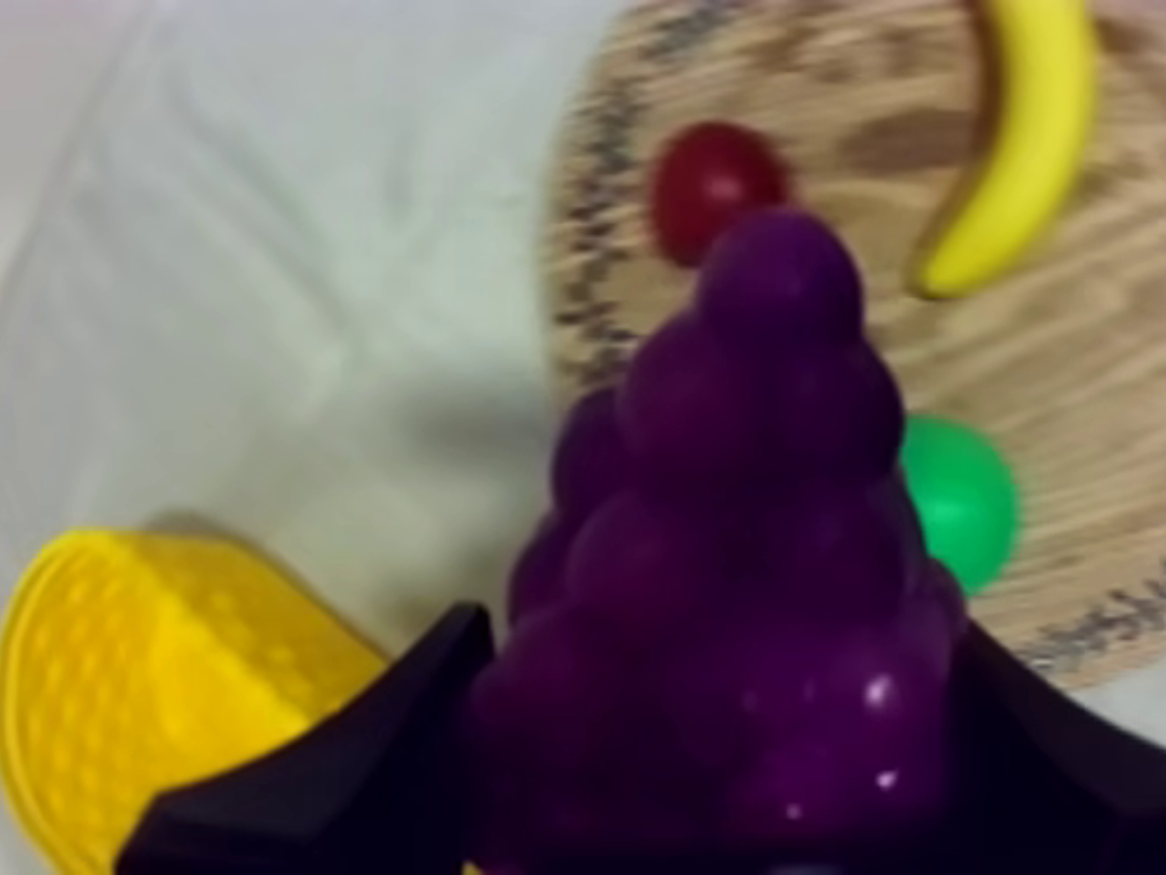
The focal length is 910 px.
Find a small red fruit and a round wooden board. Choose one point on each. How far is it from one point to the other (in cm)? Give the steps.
Small red fruit: at (720, 178), depth ≈ 28.6 cm
Round wooden board: at (1143, 359), depth ≈ 30.8 cm
Difference in the image plane ≈ 17.2 cm
Depth difference = 30.8 - 28.6 = 2.2 cm
Distance = √(difference in the image plane² + depth difference²) = √(17.2² + 2.2²) = 17.3 cm
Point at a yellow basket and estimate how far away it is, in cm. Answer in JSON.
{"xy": [173, 657], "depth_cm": 40.9}
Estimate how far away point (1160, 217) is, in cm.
29.9
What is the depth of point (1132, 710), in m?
0.326
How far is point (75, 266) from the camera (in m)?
0.396
